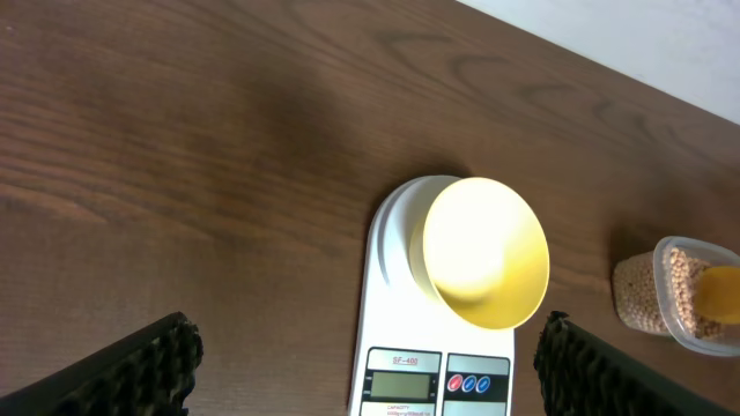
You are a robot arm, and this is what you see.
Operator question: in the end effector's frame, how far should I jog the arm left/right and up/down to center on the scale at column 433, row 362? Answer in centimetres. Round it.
5 cm to the right, 18 cm down
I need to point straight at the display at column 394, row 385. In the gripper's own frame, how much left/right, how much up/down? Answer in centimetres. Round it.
2 cm to the right, 19 cm down
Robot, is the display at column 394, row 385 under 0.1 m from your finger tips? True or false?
false
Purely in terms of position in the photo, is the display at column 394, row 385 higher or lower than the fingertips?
lower
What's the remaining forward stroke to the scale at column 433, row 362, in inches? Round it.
6 in
